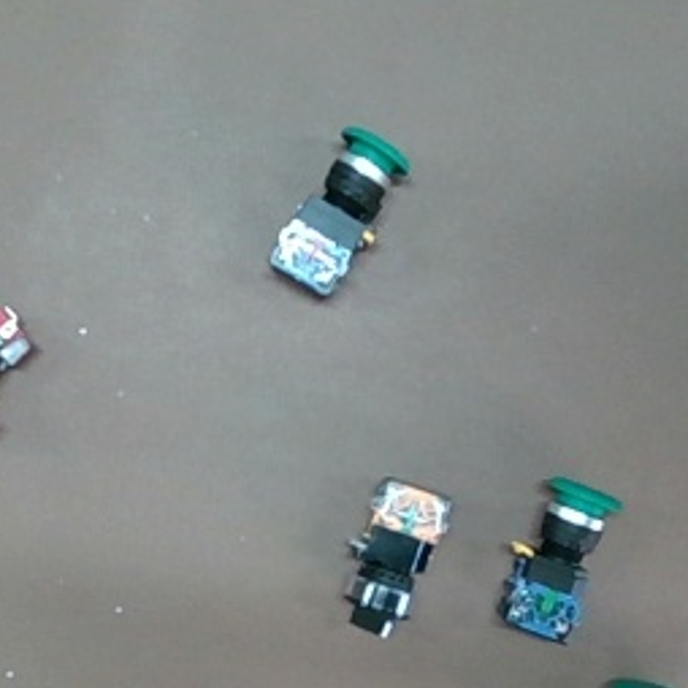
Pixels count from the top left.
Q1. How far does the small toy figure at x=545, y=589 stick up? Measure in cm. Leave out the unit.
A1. 2.6

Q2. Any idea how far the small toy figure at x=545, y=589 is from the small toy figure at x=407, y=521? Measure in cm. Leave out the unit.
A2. 7.6

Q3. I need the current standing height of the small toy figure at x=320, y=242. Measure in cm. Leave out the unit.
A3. 2.6

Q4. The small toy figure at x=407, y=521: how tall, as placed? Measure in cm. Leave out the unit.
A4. 2.4

